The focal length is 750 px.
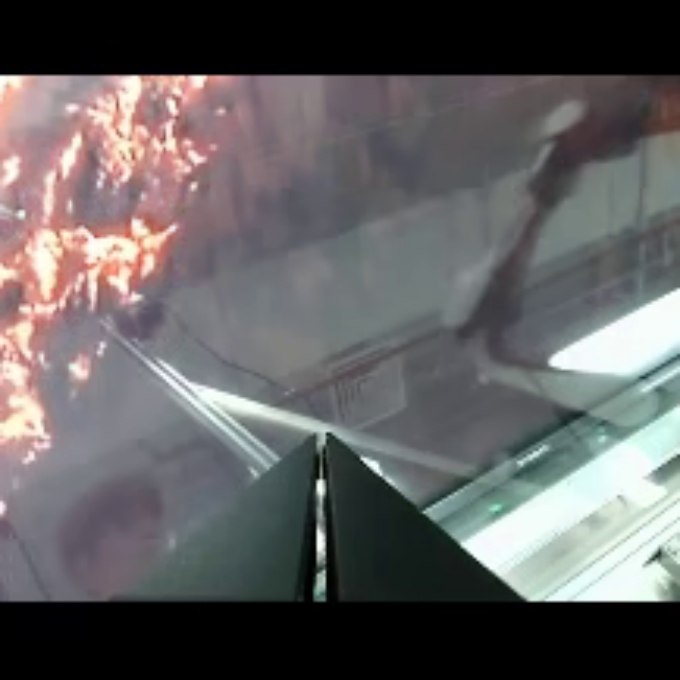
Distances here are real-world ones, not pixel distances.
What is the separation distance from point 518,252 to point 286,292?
0.493 ft

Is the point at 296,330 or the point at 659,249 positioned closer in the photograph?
the point at 296,330

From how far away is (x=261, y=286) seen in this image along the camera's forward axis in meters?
0.34

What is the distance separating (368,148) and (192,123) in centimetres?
8.7

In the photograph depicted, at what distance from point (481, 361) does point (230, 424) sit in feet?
0.53

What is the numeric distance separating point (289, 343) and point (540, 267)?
168 mm

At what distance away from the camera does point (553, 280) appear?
44.9 centimetres

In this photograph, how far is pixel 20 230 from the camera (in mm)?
268

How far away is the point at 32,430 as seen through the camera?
0.972ft

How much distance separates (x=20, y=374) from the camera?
286mm

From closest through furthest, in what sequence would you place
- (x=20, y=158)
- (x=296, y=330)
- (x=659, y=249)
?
(x=20, y=158)
(x=296, y=330)
(x=659, y=249)

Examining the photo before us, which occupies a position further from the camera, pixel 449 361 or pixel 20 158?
pixel 449 361

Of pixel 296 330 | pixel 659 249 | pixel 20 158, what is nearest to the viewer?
pixel 20 158

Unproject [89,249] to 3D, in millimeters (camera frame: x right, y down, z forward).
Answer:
(-96, -35, 285)

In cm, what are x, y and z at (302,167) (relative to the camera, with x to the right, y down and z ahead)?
(-1.6, -7.5, 32.7)

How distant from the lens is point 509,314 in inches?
17.23

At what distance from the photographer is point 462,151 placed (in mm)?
377

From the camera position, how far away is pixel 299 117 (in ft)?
1.04

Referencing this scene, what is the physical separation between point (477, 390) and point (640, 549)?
220 mm

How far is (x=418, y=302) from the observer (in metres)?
0.39

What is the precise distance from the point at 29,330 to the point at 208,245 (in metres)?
0.08

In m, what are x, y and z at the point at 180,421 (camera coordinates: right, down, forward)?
(-0.072, 0.037, 0.335)
